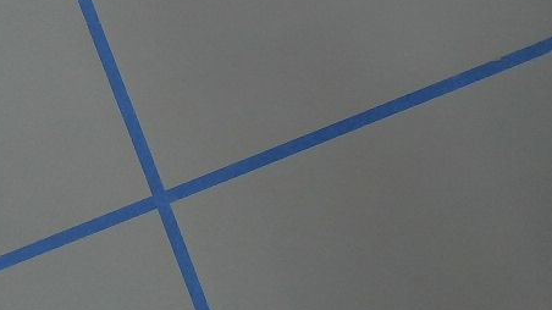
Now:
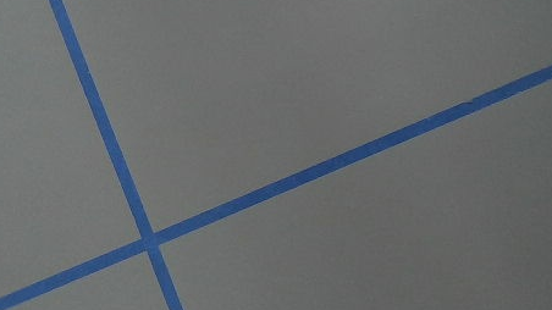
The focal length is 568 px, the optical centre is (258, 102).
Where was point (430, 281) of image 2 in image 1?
[451, 245]
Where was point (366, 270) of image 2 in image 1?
[385, 233]
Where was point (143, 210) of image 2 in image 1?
[154, 167]
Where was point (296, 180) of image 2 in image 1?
[314, 138]
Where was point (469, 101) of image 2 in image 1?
[497, 61]
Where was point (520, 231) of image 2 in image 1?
[546, 196]
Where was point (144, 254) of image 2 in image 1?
[155, 212]
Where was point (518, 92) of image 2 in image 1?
[549, 51]
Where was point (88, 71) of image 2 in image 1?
[98, 21]
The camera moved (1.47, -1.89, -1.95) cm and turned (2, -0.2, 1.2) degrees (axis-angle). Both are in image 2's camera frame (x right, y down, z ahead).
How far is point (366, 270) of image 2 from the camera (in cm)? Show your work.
Same point in image 1: (385, 233)
Lens distortion: small
Corrected for the turn = (385, 233) rotated by (-2, 0.2, -1.2) degrees = (391, 251)
Parallax in x = 391 - 366 = 25 px
Pixels from centre = 391 - 258 = 133 px
Depth = (focal length * move right - pixels from centre * move ahead) / parallax = (568 * 1.47 - 133 * (-1.95)) / 25 = (834.96 - (-259.35)) / 25 = 1094.31 / 25 = 43.8 cm
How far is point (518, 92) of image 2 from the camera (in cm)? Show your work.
Same point in image 1: (549, 51)
Lens distortion: small
Corrected for the turn = (549, 51) rotated by (-2, 0.2, -1.2) degrees = (550, 65)
Parallax in x = 550 - 518 = 32 px
Pixels from centre = 550 - 258 = 292 px
Depth = (focal length * move right - pixels from centre * move ahead) / parallax = (568 * 1.47 - 292 * (-1.95)) / 32 = (834.96 - (-569.4)) / 32 = 1404.36 / 32 = 43.9 cm
